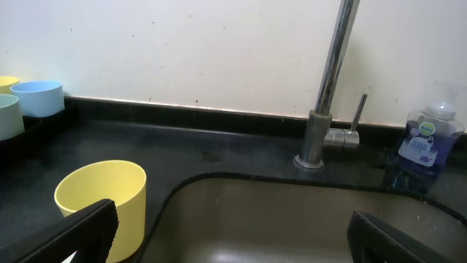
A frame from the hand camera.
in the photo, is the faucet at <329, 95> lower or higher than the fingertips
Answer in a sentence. The faucet at <329, 95> is higher in the photo.
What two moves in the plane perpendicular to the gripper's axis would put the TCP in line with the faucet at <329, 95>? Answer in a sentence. The alignment correction needed for the faucet at <329, 95> in the gripper's own frame is 14.5 cm to the right and 4.7 cm down.
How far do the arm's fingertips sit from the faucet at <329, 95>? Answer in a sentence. The faucet at <329, 95> sits 32.7 cm from the gripper's fingertips.
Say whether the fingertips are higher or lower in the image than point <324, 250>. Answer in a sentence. In the image, the fingertips appear higher than point <324, 250>.
